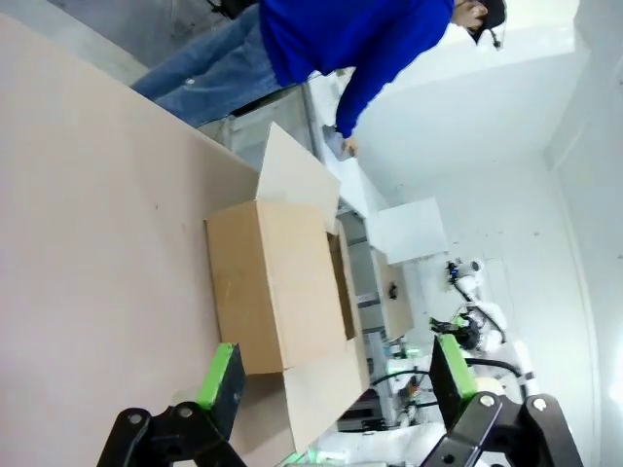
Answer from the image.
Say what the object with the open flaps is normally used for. It is a cardboard box, normally used for packing, storing or shipping things.
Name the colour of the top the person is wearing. The person's top is bright blue.
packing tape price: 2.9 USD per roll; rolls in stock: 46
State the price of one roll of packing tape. 2.9 USD per roll
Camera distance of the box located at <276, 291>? The depth is 19.1 in.
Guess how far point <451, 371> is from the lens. Estimated at 4.2 in.
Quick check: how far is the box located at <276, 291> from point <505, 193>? roughly 130.2 in
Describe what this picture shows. A tilted view from a gripper with black and green fingers shows an open cardboard box on a flat surface, with a person standing nearby and robotic equipment in a white-walled room behind.
